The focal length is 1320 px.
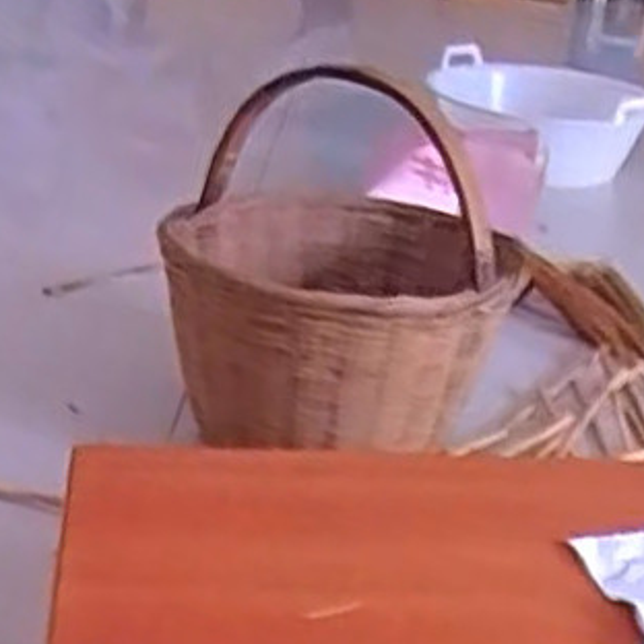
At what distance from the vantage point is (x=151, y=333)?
232.3 centimetres

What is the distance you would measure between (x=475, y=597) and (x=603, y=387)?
109.5 centimetres

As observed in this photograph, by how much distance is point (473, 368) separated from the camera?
1.64 meters

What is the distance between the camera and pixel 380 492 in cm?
109.2

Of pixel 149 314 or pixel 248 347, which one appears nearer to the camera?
pixel 248 347

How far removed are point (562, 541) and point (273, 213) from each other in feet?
3.24

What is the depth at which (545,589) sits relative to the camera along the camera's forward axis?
0.97 m

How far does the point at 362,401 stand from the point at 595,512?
0.46m

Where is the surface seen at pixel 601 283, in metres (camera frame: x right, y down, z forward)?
(0.458, -0.060, 2.203)

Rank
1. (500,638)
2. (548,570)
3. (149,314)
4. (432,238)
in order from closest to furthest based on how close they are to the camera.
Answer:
(500,638), (548,570), (432,238), (149,314)

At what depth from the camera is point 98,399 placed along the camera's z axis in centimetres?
240.3

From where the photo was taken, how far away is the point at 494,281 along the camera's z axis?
1546 millimetres

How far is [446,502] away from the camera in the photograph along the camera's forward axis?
1.07 m

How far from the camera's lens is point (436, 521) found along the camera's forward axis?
105.1cm

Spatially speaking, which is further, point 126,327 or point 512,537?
point 126,327

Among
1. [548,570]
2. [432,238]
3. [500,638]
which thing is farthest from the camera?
[432,238]

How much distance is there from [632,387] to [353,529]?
102.4 centimetres

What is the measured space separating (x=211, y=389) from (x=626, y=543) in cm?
68.4

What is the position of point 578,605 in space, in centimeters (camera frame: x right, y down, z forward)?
(18.7, 20.7, 95.5)

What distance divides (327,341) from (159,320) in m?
0.91

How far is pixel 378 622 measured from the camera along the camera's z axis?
2.971ft

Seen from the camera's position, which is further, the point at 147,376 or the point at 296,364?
the point at 147,376

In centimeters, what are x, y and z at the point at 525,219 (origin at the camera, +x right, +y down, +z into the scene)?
(38.5, -19.1, 255.7)
